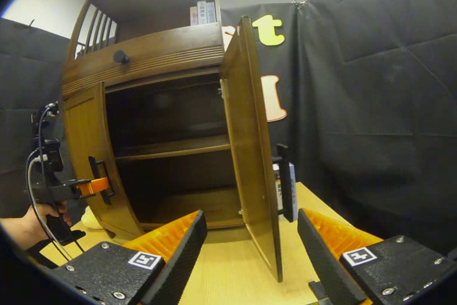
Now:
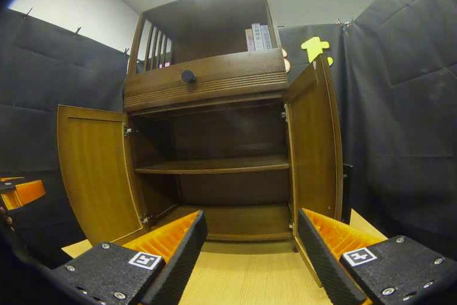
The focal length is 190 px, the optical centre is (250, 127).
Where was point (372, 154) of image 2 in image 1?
[325, 133]
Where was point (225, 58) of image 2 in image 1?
[160, 36]
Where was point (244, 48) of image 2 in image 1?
[186, 25]
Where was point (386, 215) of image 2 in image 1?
[346, 197]
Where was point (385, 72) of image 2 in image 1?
[337, 50]
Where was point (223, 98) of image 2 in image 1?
[156, 77]
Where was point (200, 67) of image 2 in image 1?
[133, 47]
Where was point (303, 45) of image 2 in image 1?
[254, 23]
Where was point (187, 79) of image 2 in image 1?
[119, 59]
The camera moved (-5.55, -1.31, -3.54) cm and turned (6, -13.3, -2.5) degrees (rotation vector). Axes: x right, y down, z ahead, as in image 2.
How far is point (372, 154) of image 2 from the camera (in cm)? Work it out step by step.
Same point in image 1: (325, 133)
Lens distortion: too large to triangulate
Depth ≈ 82.8 cm
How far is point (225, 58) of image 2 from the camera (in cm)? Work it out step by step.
Same point in image 1: (160, 36)
Lens distortion: too large to triangulate
Depth ≈ 54.1 cm
